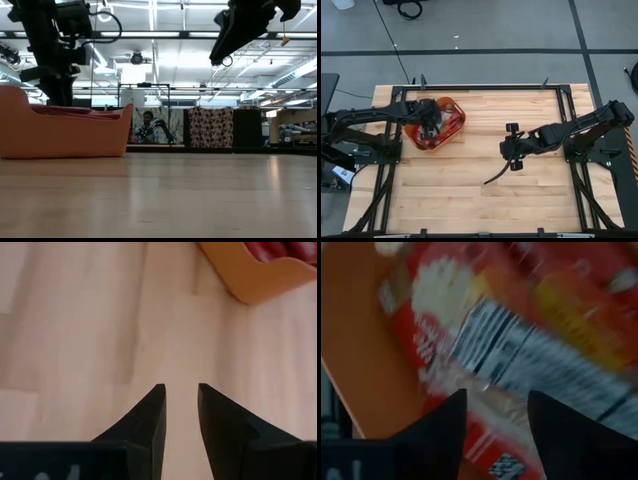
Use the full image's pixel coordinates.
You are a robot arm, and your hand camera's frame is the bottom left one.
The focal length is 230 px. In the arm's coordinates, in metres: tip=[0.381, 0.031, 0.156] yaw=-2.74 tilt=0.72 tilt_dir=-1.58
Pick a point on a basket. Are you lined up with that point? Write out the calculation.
Basket: pixel (271, 283)
Spot straight below the gripper: (123, 408)
Error right in the picture: about 0.167 m
Error up in the picture: about 0.154 m
Picture right, in the arm's axes = (cos(yaw), sin(yaw)) = (cos(-2.74), sin(-2.74)) = (-0.920, -0.391)
Picture up, in the arm's axes = (-sin(yaw), cos(yaw)) = (0.391, -0.920)
Move = error right * picture right + error up * picture up = 0.167 * (-0.920, -0.391) + 0.154 * (0.391, -0.920) = (-0.093, -0.207) m
Target = tip + move = (0.381, 0.031) + (-0.093, -0.207) = (0.288, -0.176) m
Length of the move = sqrt((-0.093)^2 + (-0.207)^2) = 0.227 m
Lined up (within 0.02 m)? 0.227 >= 0.02, so no
